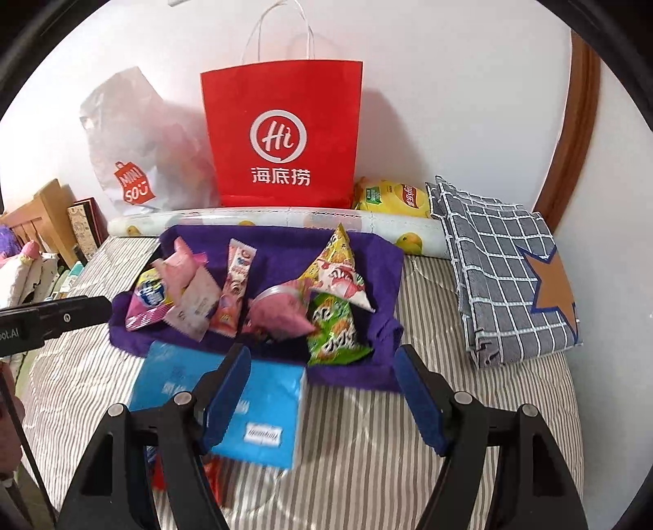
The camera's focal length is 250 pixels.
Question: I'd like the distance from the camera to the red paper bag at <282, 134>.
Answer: Looks like 30.7 cm.

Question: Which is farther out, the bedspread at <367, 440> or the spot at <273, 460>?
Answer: I'd go with the bedspread at <367, 440>.

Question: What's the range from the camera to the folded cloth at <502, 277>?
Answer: Roughly 30.1 cm.

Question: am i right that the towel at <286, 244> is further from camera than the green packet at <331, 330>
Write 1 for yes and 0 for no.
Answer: 1

